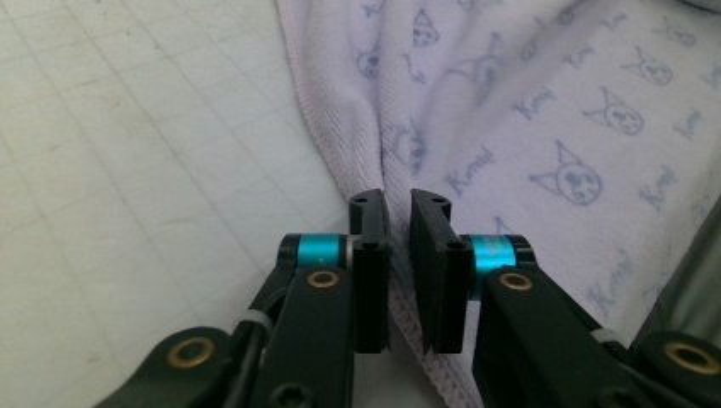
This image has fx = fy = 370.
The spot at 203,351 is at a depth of 54 mm.
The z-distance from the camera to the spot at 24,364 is 86 mm.
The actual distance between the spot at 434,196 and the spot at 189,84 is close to 106 mm.
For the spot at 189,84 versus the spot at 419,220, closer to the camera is the spot at 419,220.
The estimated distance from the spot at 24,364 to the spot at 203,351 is 65 mm.
